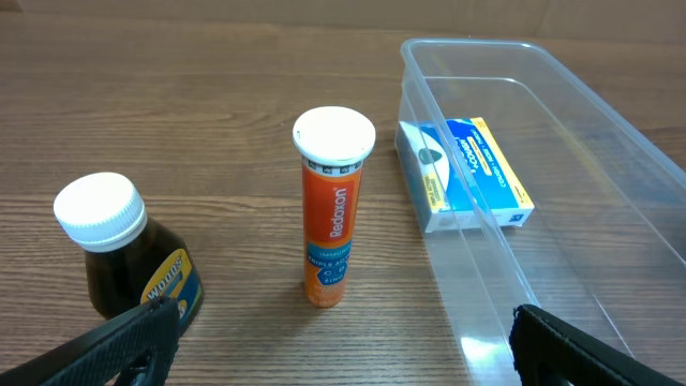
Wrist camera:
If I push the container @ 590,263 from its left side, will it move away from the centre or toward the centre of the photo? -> away from the centre
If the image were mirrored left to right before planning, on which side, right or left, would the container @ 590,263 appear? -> left
